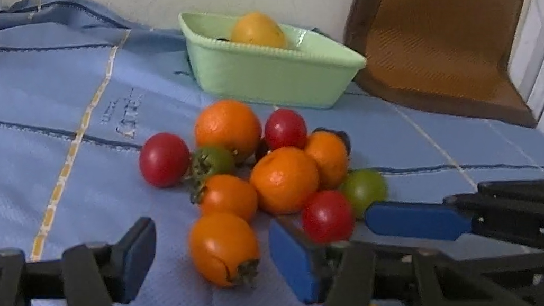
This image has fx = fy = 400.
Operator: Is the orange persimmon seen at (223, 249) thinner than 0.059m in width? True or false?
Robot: true
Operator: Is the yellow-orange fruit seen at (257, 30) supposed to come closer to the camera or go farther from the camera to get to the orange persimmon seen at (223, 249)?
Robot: closer
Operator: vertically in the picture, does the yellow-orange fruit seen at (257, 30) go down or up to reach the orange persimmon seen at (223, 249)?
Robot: down
